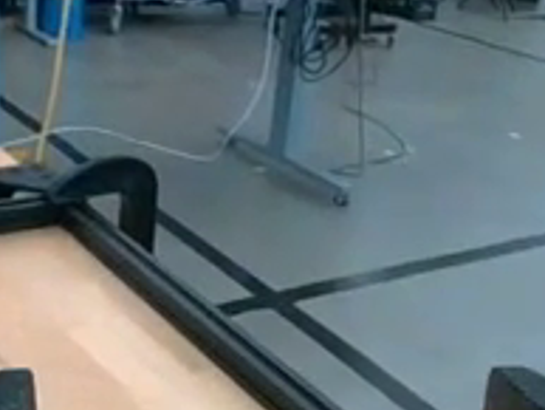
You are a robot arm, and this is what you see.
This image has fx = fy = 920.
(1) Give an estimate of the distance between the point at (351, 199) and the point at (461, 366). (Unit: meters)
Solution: 1.03 meters
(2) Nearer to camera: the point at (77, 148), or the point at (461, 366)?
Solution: The point at (461, 366)
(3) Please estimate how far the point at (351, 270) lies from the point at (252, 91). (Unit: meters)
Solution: 1.77 meters
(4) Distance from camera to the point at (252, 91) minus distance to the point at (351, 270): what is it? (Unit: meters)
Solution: 1.59 meters
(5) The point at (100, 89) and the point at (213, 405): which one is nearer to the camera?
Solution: The point at (213, 405)
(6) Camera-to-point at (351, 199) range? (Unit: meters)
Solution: 3.18 meters
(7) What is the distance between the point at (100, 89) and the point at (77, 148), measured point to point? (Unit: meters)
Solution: 0.79 meters
